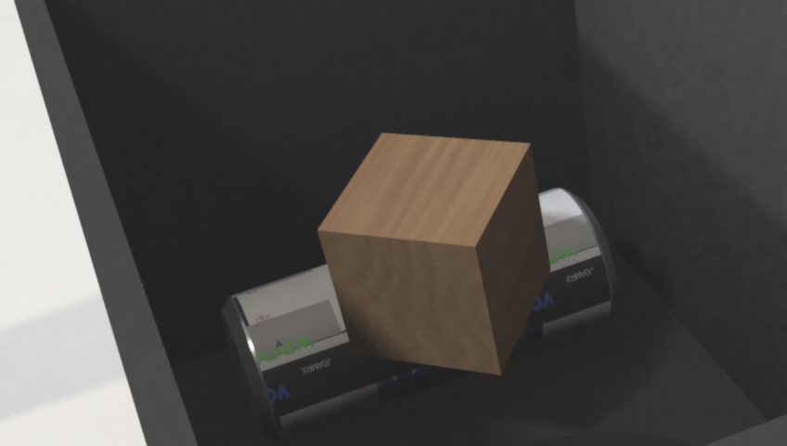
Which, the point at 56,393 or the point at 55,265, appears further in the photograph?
the point at 55,265

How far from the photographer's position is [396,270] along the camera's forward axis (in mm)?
421

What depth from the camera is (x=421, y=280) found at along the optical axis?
1.375 ft

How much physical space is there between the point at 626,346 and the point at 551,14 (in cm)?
12.4

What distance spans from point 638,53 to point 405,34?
0.08 metres

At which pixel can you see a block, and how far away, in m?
(438, 251), 0.409 m

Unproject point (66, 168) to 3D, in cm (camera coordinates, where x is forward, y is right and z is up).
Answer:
(34.3, -8.0, 1.3)

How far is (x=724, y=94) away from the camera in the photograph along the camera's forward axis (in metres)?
0.42

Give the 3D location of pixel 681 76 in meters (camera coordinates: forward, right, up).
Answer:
(0.450, 0.092, 0.047)

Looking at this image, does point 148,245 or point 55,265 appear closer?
point 148,245

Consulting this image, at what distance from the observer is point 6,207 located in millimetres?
665

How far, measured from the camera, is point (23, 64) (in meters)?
0.79

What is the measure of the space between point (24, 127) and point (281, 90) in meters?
0.28

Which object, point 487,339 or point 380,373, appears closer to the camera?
point 487,339

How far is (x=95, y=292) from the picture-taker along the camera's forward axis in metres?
0.60

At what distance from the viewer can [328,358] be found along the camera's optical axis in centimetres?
47.1

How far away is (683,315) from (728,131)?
10.4 cm

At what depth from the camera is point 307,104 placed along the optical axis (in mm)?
504
